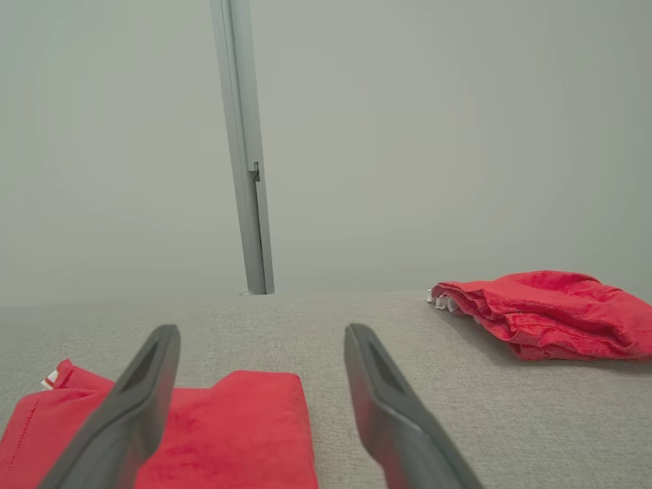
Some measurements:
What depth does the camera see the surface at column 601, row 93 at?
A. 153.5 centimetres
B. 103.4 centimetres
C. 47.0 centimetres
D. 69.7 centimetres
D
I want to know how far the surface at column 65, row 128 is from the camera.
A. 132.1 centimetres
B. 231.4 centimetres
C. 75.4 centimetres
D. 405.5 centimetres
C
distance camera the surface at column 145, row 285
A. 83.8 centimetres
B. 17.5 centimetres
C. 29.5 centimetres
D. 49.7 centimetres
A
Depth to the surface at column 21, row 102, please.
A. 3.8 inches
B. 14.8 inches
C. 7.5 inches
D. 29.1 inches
D
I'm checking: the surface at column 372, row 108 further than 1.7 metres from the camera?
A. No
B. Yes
A
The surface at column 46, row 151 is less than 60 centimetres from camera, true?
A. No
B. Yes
A
